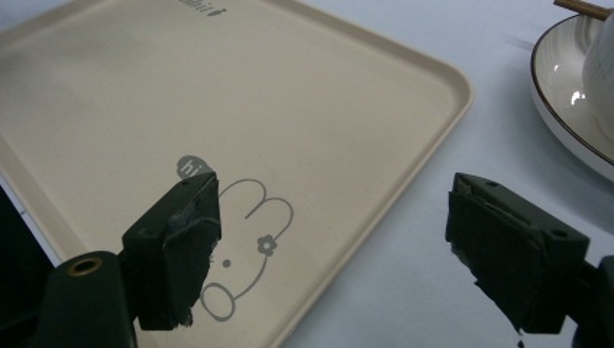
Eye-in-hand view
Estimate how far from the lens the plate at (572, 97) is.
8.3 inches
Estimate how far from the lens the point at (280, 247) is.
7.1 inches
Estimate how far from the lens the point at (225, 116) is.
9.4 inches
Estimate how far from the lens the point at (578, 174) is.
7.7 inches
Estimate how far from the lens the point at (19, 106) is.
10.1 inches
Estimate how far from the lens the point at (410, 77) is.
9.8 inches
